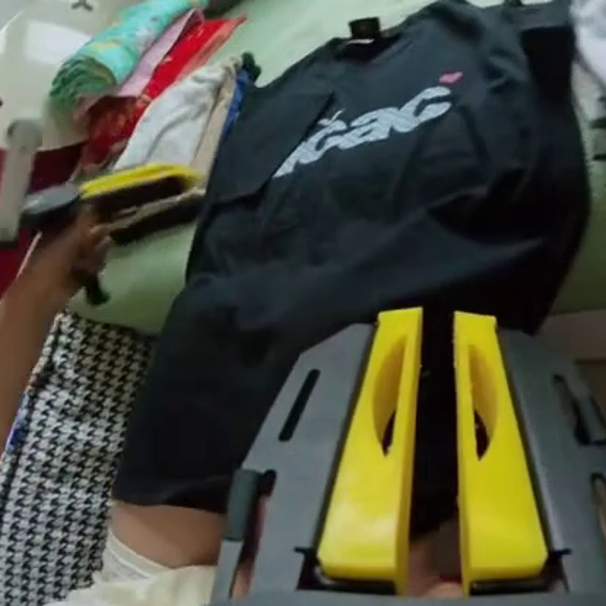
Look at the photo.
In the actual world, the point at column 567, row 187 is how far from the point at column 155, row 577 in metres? The distance of the point at column 567, row 187 from the point at column 155, row 577 is about 0.630 meters.
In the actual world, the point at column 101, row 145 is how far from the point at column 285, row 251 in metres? The distance of the point at column 101, row 145 from the point at column 285, row 251 is about 1.304 meters.
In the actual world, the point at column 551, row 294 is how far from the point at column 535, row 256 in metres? The distance of the point at column 551, row 294 from the point at column 535, row 256 is about 0.049 meters.
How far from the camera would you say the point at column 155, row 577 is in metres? The camera depth at the point at column 155, row 577 is 0.400 meters.
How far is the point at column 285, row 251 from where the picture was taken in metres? Seen from the camera, the point at column 285, row 251 lies at a depth of 0.582 meters.
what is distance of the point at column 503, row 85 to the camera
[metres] In this image, the depth of the point at column 503, row 85 is roughly 0.453 meters.
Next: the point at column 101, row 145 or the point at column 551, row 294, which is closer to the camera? Measured from the camera, the closer of the point at column 101, row 145 and the point at column 551, row 294 is the point at column 551, row 294.
